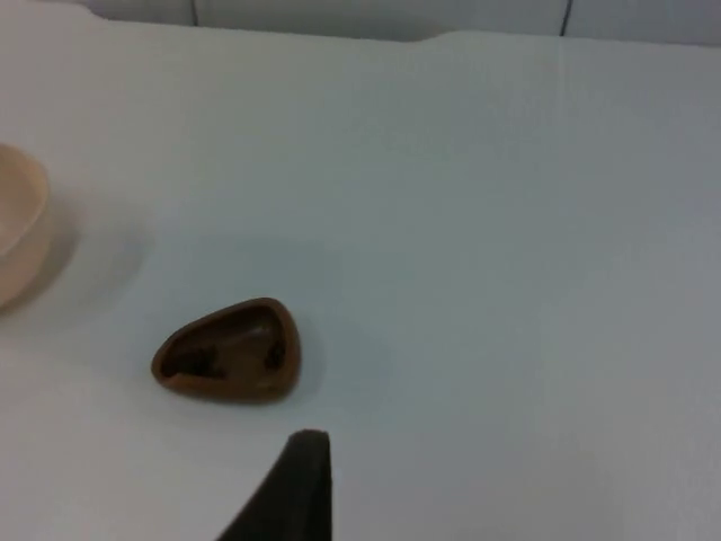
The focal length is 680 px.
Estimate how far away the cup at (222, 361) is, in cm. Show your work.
Physical span: about 9.4 cm
Endpoints: (158, 381), (300, 339)
Span in the image = sqrt((300 - 158)^2 + (381 - 339)^2) = 148 px
Depth = focal length * physical span / span in the image = 680 * 9.4 / 148 = 43.2 cm
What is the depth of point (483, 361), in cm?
46.2
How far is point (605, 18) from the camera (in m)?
0.696
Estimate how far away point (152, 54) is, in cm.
71.2
